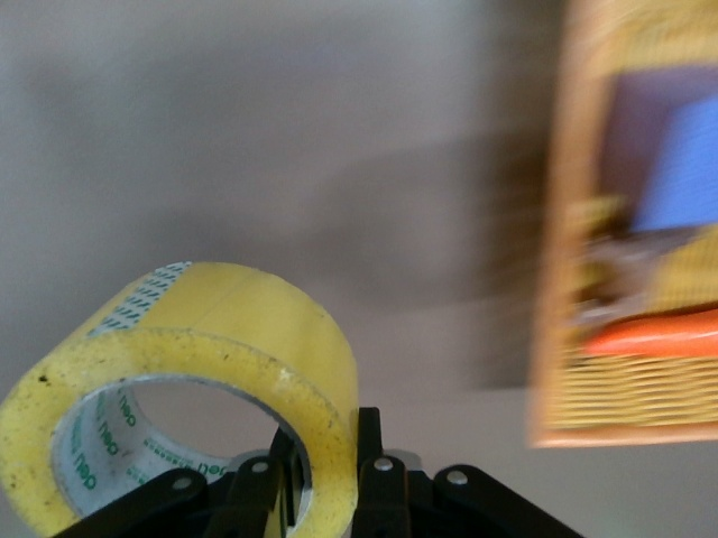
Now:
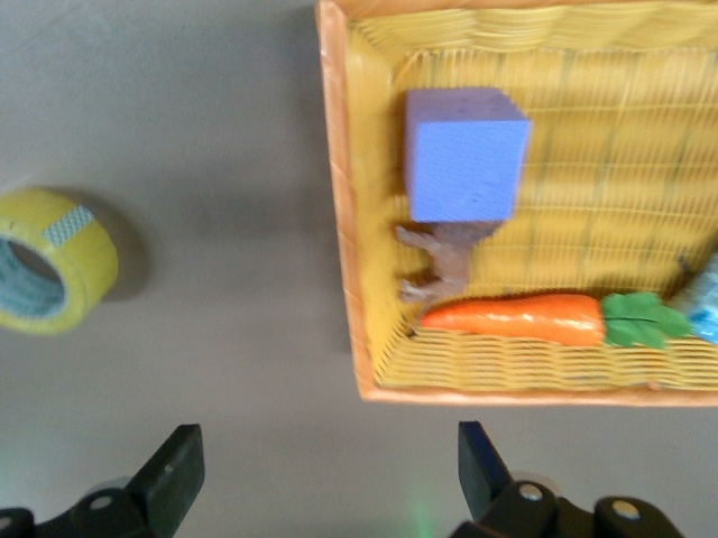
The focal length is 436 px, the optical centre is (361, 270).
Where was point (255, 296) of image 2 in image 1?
[378, 336]
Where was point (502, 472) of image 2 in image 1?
on the gripper
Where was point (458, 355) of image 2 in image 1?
[628, 386]
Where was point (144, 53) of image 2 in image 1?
[276, 53]
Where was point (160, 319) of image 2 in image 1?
hidden
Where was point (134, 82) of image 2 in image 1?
[259, 90]
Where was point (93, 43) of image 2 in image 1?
[214, 45]
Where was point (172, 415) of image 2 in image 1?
hidden
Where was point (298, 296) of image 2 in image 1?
[431, 332]
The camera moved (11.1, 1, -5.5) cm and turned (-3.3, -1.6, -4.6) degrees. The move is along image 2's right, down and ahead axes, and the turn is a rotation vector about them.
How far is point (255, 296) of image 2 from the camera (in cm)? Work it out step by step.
Match in image 1: (378, 336)
Lens distortion: small
Corrected for the turn = (378, 336) rotated by (3.3, 1.6, 4.6) degrees = (386, 312)
Shift in x = 386 - 255 = 131 px
Pixels from centre = 386 - 361 = 25 px
Depth = (focal length · move right - pixels from centre · move ahead) / shift = (436 · 11.1 - 25 · (-5.5)) / 131 = (4839.6 - (-137.5)) / 131 = 4977.1 / 131 = 38.0 cm
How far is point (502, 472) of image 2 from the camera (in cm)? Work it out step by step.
Match in image 1: it moves with the camera, so can't triangulate
Depth by eye ≈ 11.5 cm
